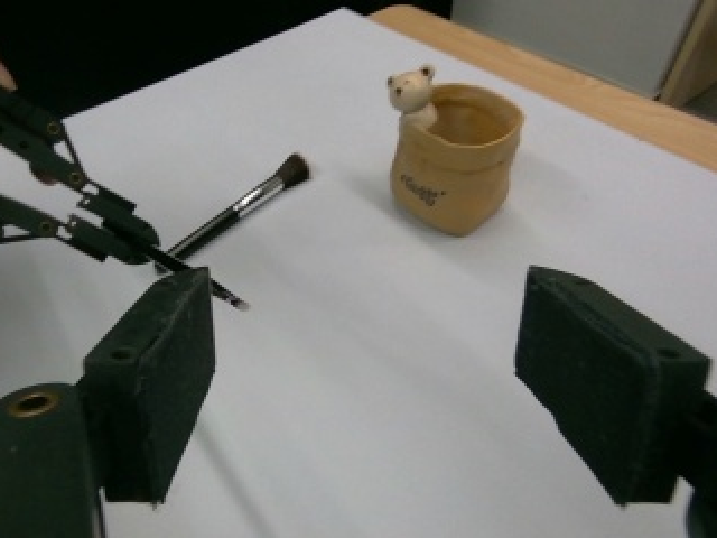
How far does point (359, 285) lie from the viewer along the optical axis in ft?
1.074

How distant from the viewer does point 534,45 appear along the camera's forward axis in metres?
1.557

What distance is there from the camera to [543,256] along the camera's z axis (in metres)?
0.337

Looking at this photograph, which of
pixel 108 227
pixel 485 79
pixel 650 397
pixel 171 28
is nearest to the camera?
pixel 650 397

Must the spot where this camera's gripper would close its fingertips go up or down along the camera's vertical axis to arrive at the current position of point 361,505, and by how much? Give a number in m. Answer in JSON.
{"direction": "down", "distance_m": 0.109}

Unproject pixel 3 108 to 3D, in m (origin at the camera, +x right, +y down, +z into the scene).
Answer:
(-0.145, -0.066, 0.188)

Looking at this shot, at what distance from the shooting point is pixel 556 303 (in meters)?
0.096

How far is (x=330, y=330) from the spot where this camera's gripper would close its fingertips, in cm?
19.6

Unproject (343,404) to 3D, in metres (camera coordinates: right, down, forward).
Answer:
(-0.009, 0.076, 0.272)

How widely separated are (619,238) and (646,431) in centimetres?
30.4

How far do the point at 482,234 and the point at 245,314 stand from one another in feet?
0.575

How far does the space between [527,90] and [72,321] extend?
439 mm

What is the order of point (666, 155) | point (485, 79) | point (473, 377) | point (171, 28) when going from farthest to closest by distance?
point (171, 28) → point (485, 79) → point (666, 155) → point (473, 377)

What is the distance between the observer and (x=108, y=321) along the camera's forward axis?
314mm

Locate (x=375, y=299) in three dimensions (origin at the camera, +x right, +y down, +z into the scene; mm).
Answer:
(10, 20, 319)

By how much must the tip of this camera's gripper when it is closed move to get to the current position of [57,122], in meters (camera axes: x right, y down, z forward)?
(-0.132, -0.070, 0.089)

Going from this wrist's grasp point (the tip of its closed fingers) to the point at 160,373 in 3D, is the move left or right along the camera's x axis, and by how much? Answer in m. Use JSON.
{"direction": "left", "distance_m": 0.030}

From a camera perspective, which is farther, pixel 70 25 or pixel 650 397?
pixel 70 25

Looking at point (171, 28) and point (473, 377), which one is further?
point (171, 28)

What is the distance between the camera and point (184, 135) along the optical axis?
45.8cm

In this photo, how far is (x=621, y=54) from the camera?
140.1 cm

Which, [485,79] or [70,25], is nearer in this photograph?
[485,79]

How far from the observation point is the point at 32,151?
198 mm

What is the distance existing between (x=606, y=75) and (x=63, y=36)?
143.4 cm

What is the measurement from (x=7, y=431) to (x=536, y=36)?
5.747ft

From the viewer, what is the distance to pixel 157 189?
406 millimetres

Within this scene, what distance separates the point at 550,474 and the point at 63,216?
398mm
